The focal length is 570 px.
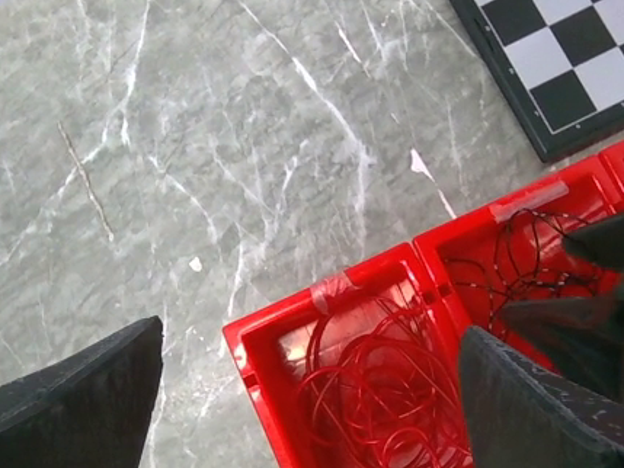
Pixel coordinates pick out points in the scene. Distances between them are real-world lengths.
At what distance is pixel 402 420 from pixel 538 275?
0.449 feet

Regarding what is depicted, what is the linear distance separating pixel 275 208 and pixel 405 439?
184mm

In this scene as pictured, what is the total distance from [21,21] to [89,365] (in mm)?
451

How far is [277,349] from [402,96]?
0.677 feet

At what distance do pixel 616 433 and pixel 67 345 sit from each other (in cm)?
40.8

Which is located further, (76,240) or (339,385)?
(76,240)

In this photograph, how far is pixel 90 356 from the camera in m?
0.112

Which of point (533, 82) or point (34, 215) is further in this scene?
point (34, 215)

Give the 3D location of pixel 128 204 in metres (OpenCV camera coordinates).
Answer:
(-0.136, -0.022, 0.431)

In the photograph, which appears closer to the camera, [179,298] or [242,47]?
[179,298]

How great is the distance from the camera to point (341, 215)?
41.4 cm

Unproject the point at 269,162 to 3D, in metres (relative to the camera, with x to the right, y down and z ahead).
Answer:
(-0.031, -0.053, 0.426)

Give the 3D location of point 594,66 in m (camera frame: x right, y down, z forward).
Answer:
(0.197, -0.117, 0.395)

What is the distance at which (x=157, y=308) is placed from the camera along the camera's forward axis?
0.414 metres

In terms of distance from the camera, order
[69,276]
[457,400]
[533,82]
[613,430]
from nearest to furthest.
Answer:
[613,430], [457,400], [533,82], [69,276]

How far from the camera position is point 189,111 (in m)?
0.440

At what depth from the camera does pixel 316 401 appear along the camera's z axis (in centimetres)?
36.0

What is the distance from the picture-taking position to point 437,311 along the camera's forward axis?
317mm

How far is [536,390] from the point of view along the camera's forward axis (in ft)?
0.306

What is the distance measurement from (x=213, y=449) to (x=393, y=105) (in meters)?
0.280

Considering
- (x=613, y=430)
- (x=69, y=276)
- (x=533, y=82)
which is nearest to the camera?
(x=613, y=430)

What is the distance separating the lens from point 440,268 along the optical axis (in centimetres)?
32.1

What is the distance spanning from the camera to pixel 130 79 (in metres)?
0.449
